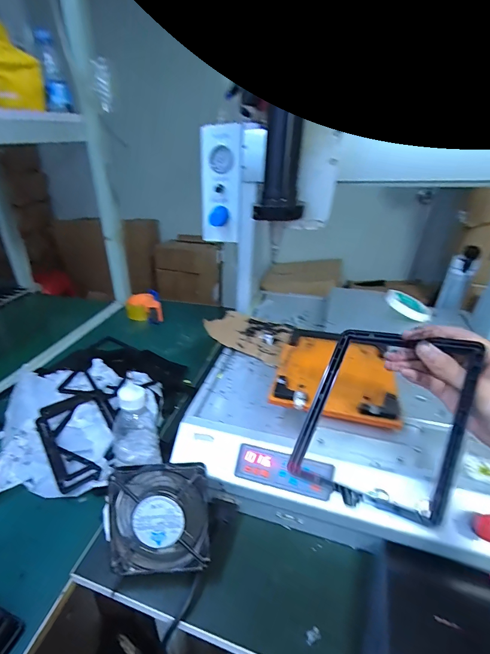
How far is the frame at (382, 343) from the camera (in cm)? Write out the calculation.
Opposite edges: (398, 334), (351, 506)
Actual size ≈ 15.8 cm
Apparent size = √((398 - 351)² + (506 - 334)²) = 178 px
Focal length ≈ 330 px
Depth = focal length · actual size / apparent size = 330 · 15.8 / 178 = 29.3 cm
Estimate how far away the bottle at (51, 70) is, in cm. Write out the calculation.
Opposite edges: (45, 29), (61, 112)
Actual size ≈ 20.8 cm
Apparent size = √((61 - 45)² + (112 - 29)²) = 85 px
Depth = focal length · actual size / apparent size = 330 · 20.8 / 85 = 80.8 cm
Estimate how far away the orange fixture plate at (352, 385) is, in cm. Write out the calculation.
Opposite edges: (269, 392), (402, 421)
Actual size ≈ 19.3 cm
Apparent size = √((402 - 269)² + (421 - 392)²) = 136 px
Depth = focal length · actual size / apparent size = 330 · 19.3 / 136 = 46.8 cm
